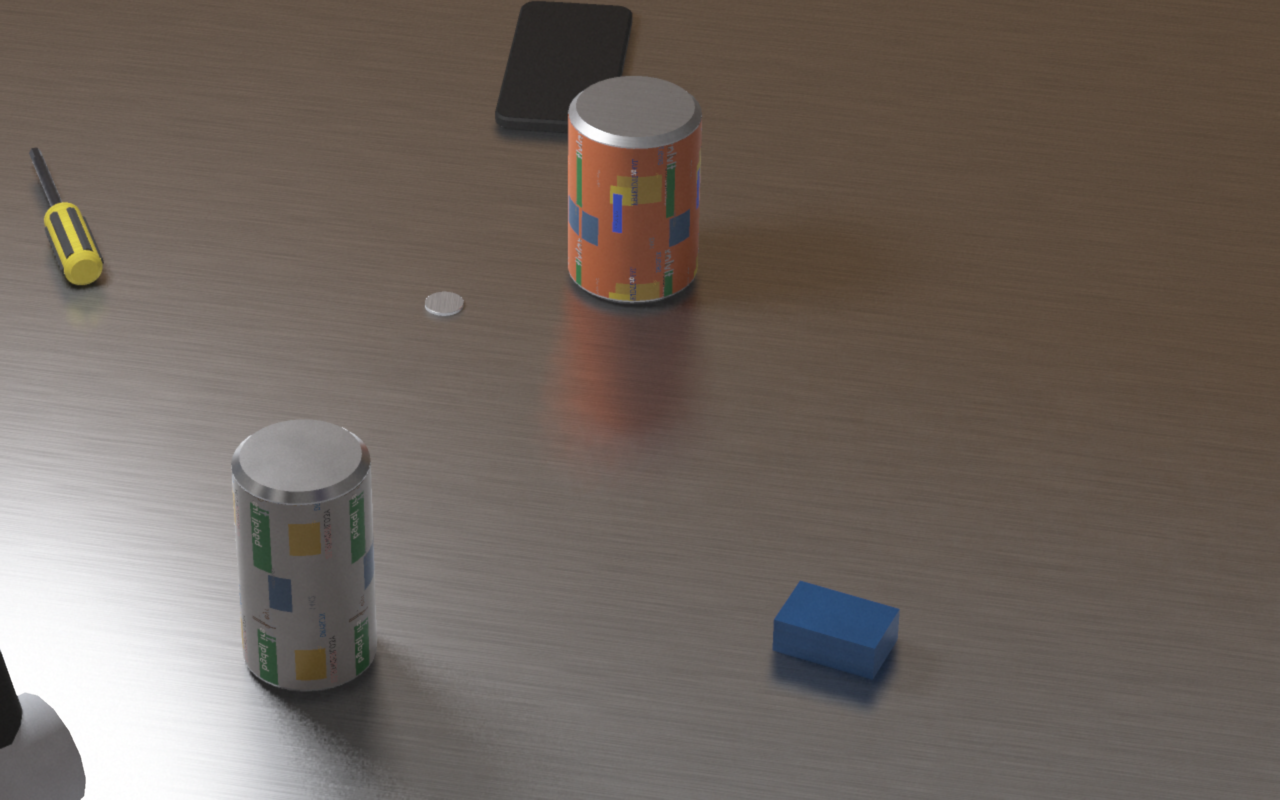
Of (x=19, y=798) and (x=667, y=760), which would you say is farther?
(x=667, y=760)

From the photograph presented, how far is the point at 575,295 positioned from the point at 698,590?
275mm

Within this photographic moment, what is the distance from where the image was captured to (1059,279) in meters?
2.090

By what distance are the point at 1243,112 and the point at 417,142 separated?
50.6 centimetres

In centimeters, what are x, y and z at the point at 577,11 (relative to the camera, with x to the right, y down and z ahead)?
(-4.0, -24.6, 231.8)

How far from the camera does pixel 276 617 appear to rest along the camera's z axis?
175.3cm

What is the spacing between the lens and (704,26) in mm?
2321

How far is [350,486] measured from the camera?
1721mm

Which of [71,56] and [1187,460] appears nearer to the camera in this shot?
[1187,460]

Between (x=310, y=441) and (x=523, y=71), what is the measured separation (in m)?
0.564

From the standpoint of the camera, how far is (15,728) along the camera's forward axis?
1.559 m

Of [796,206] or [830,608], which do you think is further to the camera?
[796,206]

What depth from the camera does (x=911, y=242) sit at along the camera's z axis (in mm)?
2119

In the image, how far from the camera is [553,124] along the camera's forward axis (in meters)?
2.209

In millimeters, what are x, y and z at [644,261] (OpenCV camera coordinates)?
(3, -77, 2042)

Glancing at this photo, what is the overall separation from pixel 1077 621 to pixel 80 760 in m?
0.533

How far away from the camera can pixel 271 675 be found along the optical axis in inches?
69.96

